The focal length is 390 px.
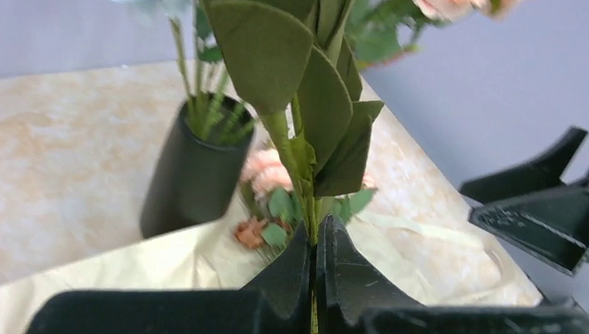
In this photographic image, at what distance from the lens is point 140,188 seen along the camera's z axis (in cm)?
53.4

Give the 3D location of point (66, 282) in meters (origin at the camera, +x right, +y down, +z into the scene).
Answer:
(-0.202, 0.103, 0.358)

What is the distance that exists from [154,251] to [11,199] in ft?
0.645

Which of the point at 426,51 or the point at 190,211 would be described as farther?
the point at 426,51

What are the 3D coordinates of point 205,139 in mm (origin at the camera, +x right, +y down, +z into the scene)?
(-82, -25, 369)

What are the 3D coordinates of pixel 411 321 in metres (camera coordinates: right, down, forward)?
(0.010, 0.013, 0.032)

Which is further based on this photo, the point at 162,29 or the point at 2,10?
the point at 162,29

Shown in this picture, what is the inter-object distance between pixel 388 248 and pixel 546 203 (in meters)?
0.382

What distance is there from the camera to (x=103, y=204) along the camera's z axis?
1.650 ft

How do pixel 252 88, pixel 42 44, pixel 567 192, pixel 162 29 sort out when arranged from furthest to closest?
pixel 162 29, pixel 42 44, pixel 567 192, pixel 252 88

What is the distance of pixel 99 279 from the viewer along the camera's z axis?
37.4 cm

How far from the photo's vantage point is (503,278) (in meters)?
0.701

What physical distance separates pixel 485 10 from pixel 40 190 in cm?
51.6

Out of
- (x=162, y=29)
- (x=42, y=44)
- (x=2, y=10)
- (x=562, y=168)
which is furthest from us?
(x=162, y=29)

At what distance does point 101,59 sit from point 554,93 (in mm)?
761

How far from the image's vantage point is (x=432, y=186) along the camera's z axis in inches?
30.69

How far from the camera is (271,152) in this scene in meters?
0.587

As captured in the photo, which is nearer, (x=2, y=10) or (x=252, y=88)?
(x=252, y=88)

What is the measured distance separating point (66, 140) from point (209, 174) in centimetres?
27.6

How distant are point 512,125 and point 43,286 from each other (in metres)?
0.776

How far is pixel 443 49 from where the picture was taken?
80.8cm

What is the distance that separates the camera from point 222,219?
46.7 cm

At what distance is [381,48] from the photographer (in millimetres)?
291
